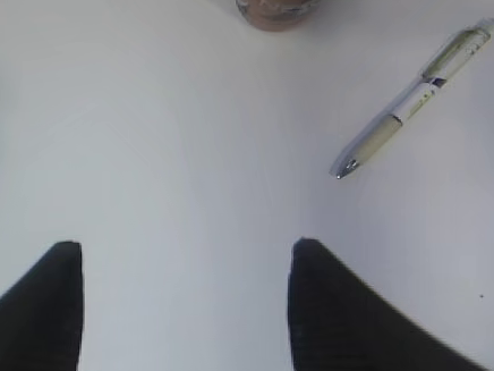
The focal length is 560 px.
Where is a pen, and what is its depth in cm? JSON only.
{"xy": [467, 41], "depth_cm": 37.3}
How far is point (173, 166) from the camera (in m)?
0.382
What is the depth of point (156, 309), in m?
0.375
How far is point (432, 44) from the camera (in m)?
0.382
